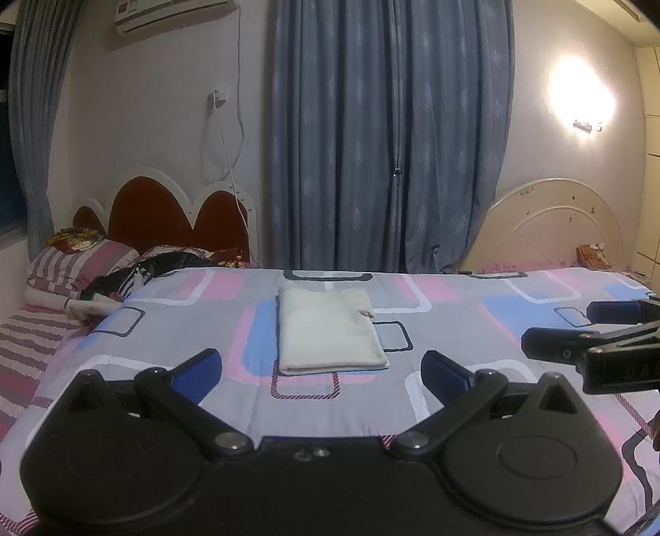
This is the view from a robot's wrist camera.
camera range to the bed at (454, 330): 0.59m
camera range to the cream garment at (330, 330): 0.51m
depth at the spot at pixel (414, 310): 0.67m
